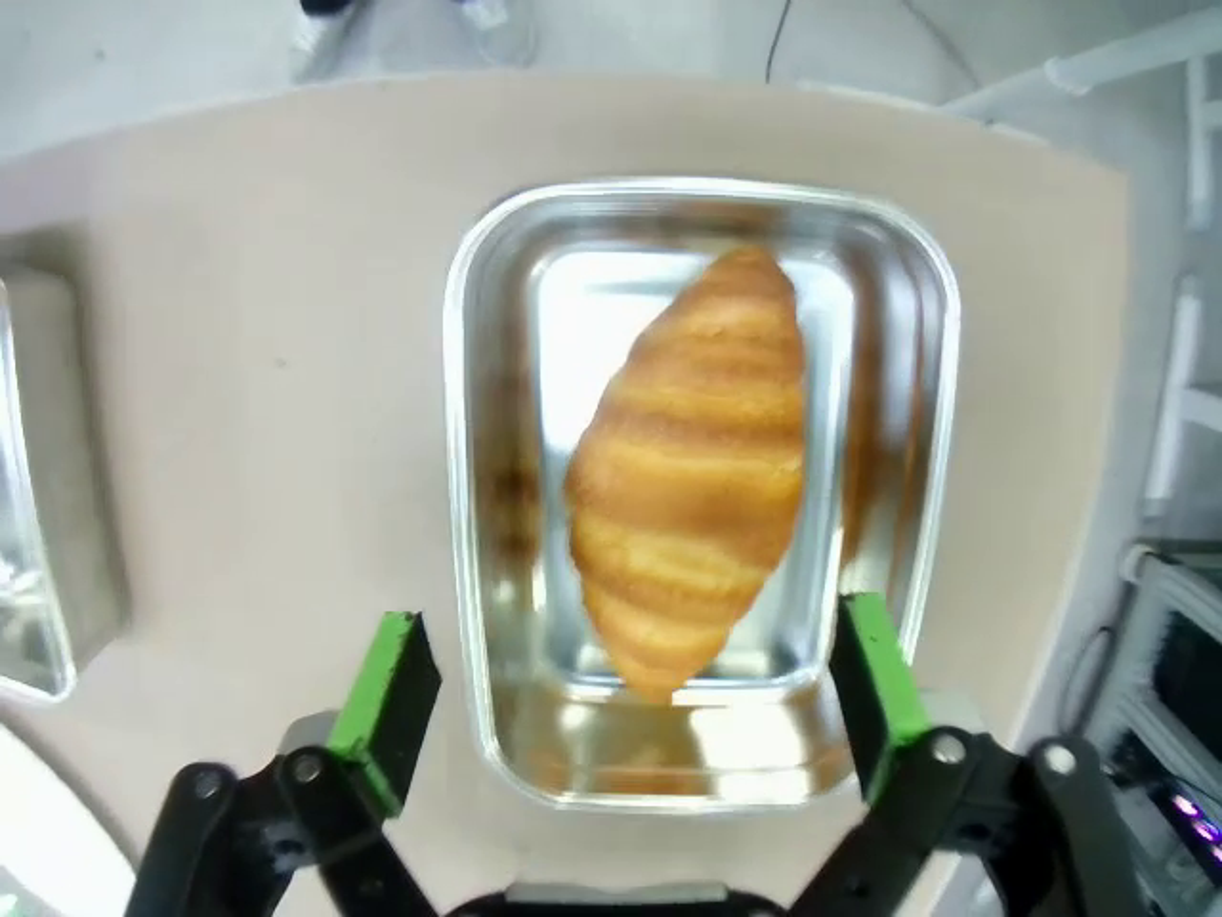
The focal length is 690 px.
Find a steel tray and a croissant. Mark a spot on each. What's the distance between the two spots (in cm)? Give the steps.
Steel tray: at (487, 633), depth ≈ 19.4 cm
Croissant: at (688, 465), depth ≈ 17.9 cm
Offset across the image ≈ 7.4 cm
Depth offset = 19.4 - 17.9 = 1.5 cm
Distance = sqrt(offset across the image^2 + depth offset^2) = sqrt(7.4^2 + 1.5^2) = 7.6 cm
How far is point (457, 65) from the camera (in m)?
0.933
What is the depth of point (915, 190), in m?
0.196
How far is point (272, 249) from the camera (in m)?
0.206
